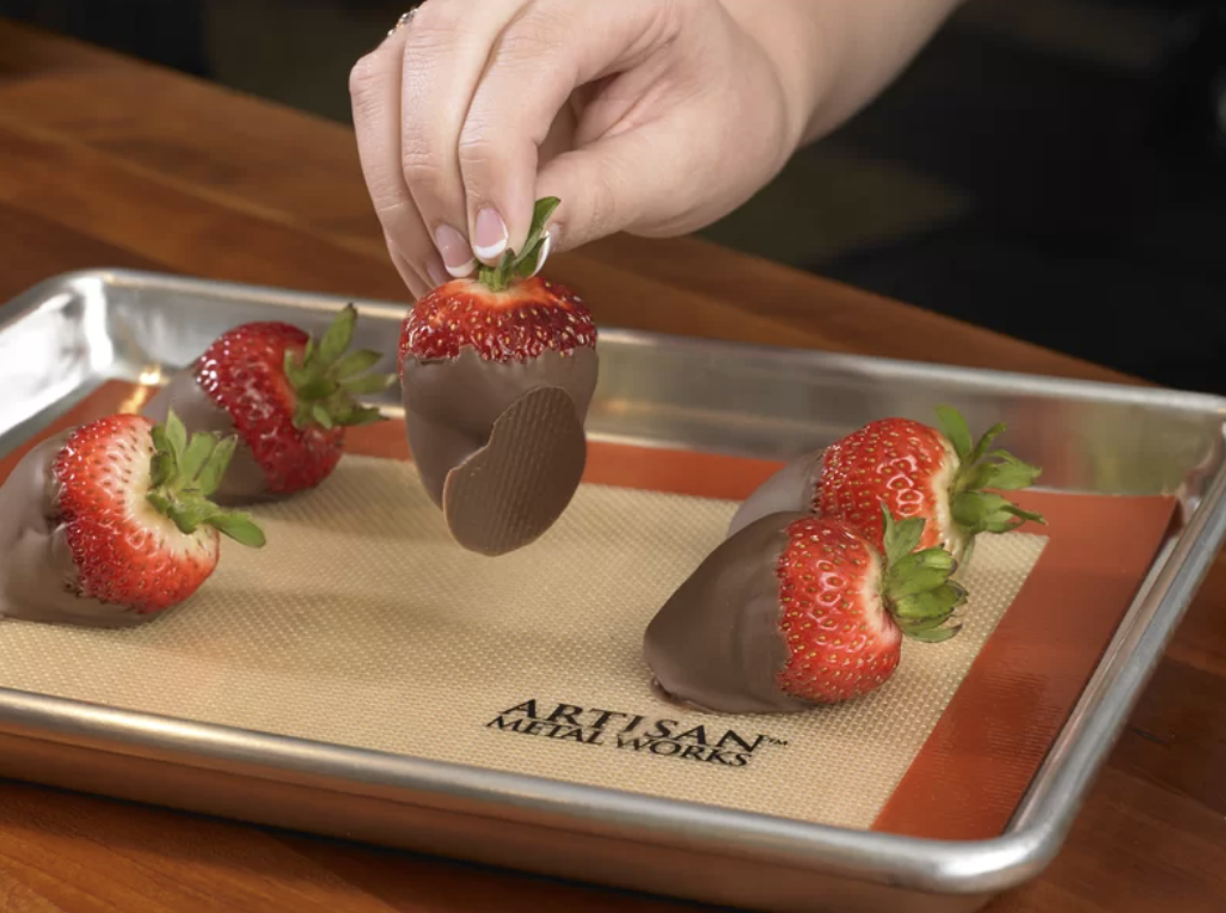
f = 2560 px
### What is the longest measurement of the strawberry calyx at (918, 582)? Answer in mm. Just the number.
29

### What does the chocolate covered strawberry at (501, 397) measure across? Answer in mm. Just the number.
38

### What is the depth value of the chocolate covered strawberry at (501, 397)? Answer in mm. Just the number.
509

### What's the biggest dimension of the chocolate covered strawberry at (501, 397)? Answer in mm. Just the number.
72

